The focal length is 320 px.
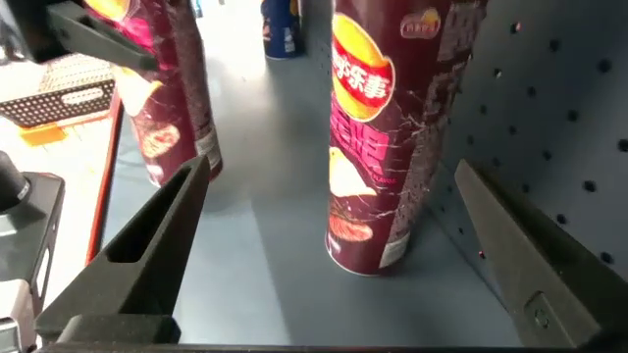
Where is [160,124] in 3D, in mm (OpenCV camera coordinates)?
(-114, -39, 240)

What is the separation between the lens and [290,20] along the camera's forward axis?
0.482 m

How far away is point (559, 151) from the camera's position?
0.166 meters

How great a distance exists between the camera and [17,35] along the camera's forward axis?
21.2 centimetres

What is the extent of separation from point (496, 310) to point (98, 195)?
0.373 metres

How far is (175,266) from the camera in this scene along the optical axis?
9.1cm

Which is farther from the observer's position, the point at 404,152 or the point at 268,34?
the point at 268,34

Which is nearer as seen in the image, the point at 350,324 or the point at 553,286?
the point at 553,286

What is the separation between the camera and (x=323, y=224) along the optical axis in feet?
0.965

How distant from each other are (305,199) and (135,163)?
20.2 centimetres

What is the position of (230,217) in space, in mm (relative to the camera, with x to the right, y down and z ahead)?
(-78, 39, 303)

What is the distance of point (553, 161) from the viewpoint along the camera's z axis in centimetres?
17.1

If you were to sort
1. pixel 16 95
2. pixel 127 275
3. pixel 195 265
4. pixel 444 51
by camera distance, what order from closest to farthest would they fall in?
pixel 127 275 < pixel 444 51 < pixel 195 265 < pixel 16 95

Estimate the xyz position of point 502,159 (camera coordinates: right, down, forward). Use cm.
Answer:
(11.9, -1.0, 19.9)

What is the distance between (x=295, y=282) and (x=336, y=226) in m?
0.060

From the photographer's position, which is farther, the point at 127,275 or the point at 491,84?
the point at 491,84

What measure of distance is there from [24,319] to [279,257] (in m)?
0.347

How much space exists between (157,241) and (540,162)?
19.4cm

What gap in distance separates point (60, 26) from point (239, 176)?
18.7 cm

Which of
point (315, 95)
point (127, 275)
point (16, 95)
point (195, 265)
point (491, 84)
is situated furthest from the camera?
point (16, 95)

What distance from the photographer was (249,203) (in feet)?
1.030

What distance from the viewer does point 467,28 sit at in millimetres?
128

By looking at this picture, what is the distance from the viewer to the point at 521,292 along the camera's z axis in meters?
0.084
